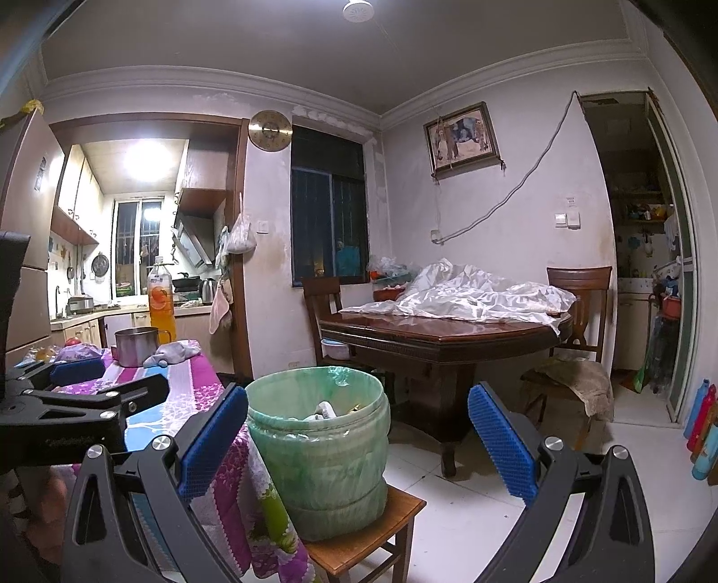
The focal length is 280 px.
the point at (229, 169) distance from lens (feet): 5.6
the point at (232, 148) depth (from camera) (feet): 5.5
d(the point at (337, 239), the point at (451, 277)) (feet): 3.3
the point at (251, 258) depth estimate (feet): 5.6
closer to viewer the point at (451, 277) vs the point at (151, 239): point at (451, 277)
the point at (337, 239) distance to camera (feet): 7.5
sensor-to-point at (420, 108) distance (feet): 6.3
